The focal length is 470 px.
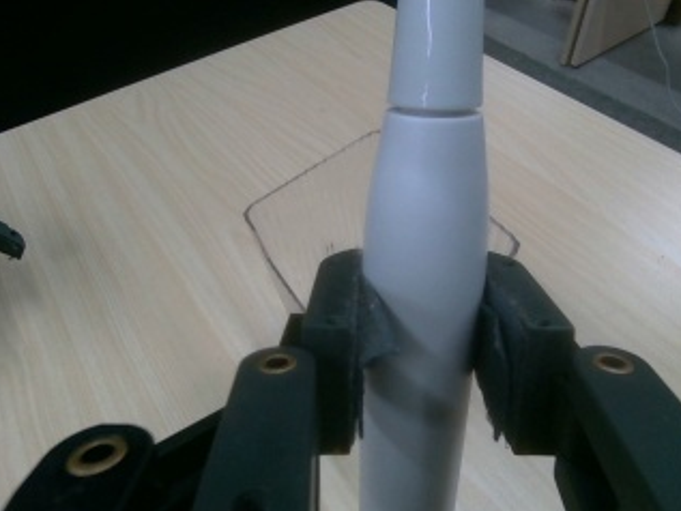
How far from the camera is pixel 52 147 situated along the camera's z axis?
18.88 inches

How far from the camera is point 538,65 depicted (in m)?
1.491

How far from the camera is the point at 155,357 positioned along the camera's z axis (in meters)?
0.318

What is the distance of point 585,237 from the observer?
1.127ft

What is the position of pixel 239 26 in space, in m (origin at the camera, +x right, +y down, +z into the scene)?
(-0.142, -0.326, 0.674)

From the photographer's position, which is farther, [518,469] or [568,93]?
[568,93]

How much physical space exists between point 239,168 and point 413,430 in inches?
14.68

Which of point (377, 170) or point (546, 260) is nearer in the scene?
point (377, 170)

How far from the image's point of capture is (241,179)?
1.385 ft

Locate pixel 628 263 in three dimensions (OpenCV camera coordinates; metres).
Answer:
(0.210, 0.006, 0.326)

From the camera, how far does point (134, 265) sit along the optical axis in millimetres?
370

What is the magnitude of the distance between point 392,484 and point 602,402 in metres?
0.060

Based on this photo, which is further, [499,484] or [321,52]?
[321,52]

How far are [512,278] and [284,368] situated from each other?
0.047m

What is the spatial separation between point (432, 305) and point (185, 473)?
0.156ft

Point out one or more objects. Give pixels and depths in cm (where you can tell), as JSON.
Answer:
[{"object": "white handle", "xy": [426, 235], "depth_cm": 8.1}, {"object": "clear box", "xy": [288, 230]}]

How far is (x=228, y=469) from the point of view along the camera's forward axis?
0.170ft

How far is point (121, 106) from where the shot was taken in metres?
0.517
